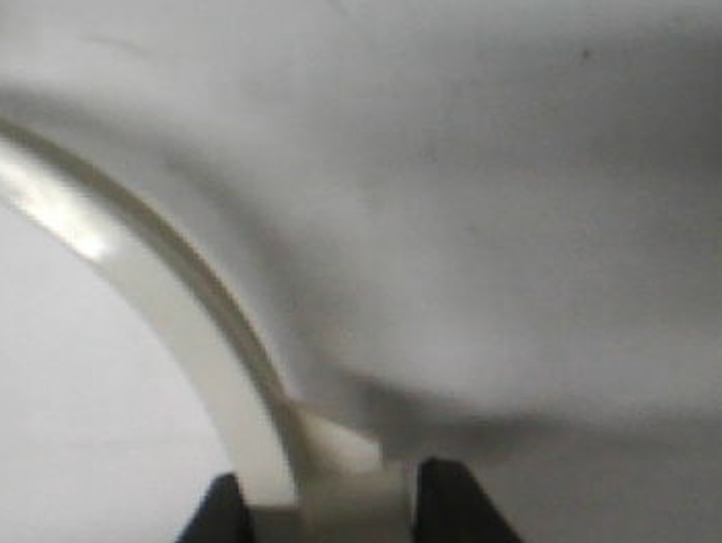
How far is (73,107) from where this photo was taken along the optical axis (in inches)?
5.39

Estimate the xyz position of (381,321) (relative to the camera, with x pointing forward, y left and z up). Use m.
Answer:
(0.139, -0.003, -0.007)

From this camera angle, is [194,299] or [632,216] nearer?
[194,299]

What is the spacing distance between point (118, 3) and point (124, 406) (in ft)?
0.18

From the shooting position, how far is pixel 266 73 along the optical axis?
136mm

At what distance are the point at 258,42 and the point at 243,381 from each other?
0.178 ft

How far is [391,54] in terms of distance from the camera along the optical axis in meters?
0.14

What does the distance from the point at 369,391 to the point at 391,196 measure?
0.03 m

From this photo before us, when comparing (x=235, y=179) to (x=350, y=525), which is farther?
(x=235, y=179)

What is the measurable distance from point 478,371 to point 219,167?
45 mm

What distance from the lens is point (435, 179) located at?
5.38 inches

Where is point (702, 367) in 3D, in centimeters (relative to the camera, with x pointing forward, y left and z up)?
(13.8, -4.6, -1.3)

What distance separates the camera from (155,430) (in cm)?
14.2

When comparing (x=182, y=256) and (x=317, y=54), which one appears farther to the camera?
(x=317, y=54)

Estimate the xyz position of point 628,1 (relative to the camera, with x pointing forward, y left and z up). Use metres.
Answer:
(0.133, -0.035, 0.035)

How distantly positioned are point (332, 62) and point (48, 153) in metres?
0.04

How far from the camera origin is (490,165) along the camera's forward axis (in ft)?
0.45

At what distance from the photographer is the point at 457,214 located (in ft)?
0.45

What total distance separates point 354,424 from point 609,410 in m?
0.04

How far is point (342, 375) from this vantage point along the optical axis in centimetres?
14.0

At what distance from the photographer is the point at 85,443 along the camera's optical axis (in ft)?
0.47
